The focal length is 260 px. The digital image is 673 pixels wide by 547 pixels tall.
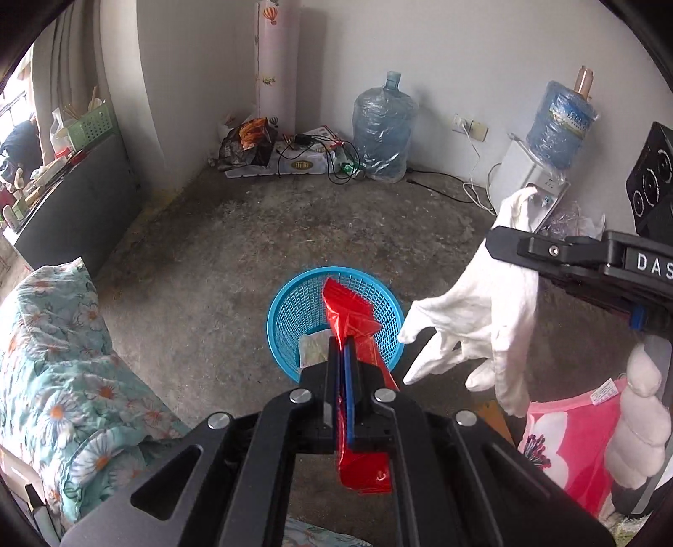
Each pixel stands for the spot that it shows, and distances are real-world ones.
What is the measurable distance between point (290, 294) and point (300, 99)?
1043 mm

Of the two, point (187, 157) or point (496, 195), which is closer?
point (187, 157)

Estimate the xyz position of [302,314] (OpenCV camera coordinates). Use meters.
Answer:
(-0.075, 0.069, 0.562)

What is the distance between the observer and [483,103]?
79.3cm

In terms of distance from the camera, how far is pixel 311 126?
1.11 meters

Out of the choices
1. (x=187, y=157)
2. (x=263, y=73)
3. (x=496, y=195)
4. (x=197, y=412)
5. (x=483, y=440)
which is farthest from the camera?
(x=496, y=195)

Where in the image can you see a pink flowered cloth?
(564, 438)

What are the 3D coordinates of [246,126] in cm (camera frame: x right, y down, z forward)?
(-35.7, -61.9, 84.3)

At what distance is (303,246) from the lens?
2.629ft

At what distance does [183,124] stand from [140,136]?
19.4cm

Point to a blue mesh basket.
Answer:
(290, 303)

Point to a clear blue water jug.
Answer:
(385, 126)

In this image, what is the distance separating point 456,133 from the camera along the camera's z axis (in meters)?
0.96

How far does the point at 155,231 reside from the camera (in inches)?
31.27

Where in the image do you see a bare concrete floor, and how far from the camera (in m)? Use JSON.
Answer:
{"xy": [337, 236], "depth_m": 0.839}

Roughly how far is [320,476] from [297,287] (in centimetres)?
42.5

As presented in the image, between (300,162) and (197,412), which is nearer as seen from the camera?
(197,412)

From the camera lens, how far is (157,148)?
0.73m

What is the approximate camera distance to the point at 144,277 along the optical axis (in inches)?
26.93

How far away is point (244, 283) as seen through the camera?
711 mm

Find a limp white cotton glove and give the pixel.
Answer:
(484, 320)

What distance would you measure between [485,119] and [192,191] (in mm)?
1328

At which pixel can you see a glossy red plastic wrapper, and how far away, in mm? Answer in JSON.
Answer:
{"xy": [351, 320], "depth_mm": 118}
